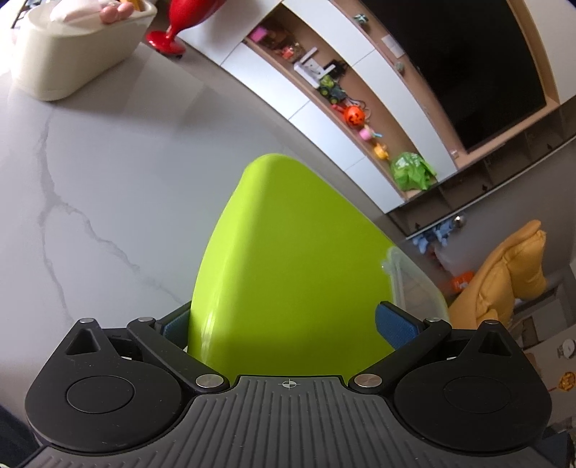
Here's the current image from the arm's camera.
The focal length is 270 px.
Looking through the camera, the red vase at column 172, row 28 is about 0.9 meters away.
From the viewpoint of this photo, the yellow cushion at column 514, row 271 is 1.0 meters away.
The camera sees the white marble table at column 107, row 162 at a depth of 0.2 meters.
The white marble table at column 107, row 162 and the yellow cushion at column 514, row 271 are 1.5 meters apart.
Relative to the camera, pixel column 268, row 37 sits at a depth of 1.3 meters.
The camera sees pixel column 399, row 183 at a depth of 2.0 meters.
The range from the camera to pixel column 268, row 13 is 1.1 meters.
